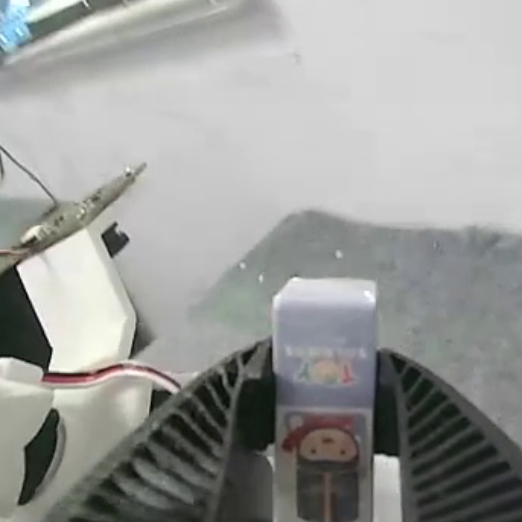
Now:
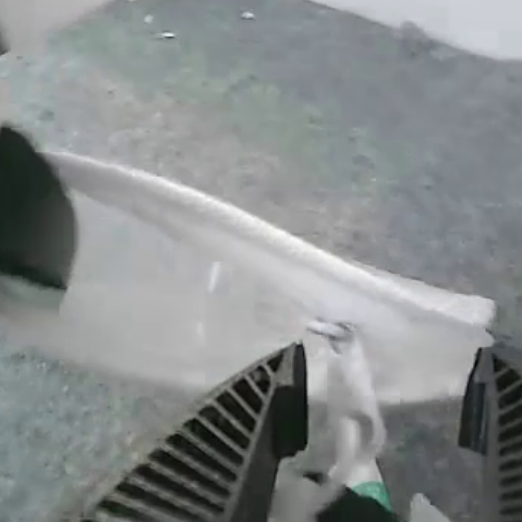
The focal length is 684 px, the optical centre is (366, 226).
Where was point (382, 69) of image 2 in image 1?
[459, 270]
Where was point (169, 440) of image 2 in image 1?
on the gripper
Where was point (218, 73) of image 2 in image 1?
hidden
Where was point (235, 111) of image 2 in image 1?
hidden
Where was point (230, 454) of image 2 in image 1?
on the gripper
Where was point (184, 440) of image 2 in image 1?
on the gripper
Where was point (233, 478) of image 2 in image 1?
on the gripper
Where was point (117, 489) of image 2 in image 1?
on the gripper
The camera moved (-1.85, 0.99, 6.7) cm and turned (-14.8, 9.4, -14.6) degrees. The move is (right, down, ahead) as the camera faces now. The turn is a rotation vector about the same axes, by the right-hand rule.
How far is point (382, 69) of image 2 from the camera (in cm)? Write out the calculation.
Same point in image 1: (459, 270)
Lens distortion: small
Corrected for the turn = (459, 270) rotated by (14.8, -9.4, 14.6) degrees = (356, 101)
Parallax in y = 101 - 69 = 32 px
Pixels from centre = 101 - 226 = -125 px
Depth = (focal length · move down - pixels from centre · move ahead) / parallax = (684 · 0.99 - (-125) · 6.7) / 32 = (677.16 - (-837.5)) / 32 = 1514.66 / 32 = 47.3 cm
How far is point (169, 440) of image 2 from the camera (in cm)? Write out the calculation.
Same point in image 1: it moves with the camera, so can't triangulate
Estimated depth ≈ 9.8 cm
